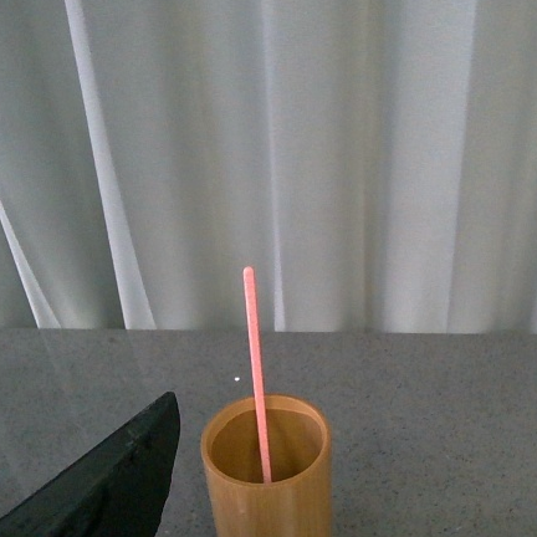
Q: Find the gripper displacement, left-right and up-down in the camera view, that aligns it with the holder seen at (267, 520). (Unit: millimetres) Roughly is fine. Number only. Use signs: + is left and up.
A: +46, -192
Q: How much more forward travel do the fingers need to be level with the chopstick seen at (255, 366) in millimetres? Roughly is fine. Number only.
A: 189
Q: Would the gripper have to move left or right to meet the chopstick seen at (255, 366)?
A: left
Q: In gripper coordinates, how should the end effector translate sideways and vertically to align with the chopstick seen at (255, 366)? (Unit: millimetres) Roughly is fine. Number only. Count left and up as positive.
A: +60, -138
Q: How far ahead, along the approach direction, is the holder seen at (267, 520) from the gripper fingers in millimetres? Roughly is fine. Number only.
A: 111
